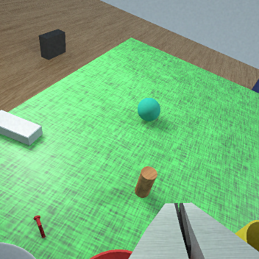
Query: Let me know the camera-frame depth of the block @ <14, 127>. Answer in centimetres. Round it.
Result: Approximately 38 centimeters
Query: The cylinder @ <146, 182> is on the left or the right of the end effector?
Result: Left
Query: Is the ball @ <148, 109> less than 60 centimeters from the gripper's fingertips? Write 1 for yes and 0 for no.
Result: 1
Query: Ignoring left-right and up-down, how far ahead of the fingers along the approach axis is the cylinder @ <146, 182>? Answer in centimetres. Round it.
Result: Approximately 22 centimeters
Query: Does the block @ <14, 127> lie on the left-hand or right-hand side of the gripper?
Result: Left
